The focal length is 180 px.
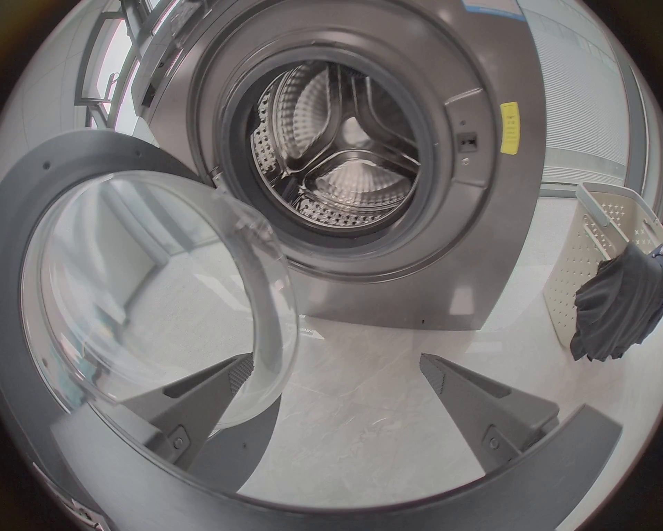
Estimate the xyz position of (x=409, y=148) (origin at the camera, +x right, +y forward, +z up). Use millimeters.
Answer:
(193, 380, 293)

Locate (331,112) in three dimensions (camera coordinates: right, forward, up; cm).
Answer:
(-0.1, 36.4, 38.0)

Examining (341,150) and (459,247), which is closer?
(459,247)

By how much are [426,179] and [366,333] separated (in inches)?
18.17

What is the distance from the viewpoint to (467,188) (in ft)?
0.560

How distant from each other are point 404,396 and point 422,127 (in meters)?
0.522

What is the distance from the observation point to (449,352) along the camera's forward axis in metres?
0.390

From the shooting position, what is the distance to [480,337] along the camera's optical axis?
0.376 metres

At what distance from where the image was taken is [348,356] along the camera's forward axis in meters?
0.498

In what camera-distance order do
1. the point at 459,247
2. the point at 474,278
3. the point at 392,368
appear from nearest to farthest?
1. the point at 459,247
2. the point at 474,278
3. the point at 392,368

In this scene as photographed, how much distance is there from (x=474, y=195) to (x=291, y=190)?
0.466 m

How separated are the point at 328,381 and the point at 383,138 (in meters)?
0.669

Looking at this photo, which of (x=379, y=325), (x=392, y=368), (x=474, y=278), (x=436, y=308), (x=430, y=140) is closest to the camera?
(x=430, y=140)

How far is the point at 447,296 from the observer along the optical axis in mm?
318

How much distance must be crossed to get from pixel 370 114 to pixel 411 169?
176 mm

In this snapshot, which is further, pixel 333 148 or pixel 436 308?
pixel 333 148

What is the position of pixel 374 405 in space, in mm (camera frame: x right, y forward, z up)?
(108, 375, -352)

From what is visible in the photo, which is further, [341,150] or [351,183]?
[351,183]

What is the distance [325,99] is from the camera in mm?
346

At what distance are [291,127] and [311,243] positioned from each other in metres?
0.376

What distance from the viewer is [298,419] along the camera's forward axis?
405mm

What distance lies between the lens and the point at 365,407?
0.379 metres

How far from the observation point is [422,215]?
0.220 m
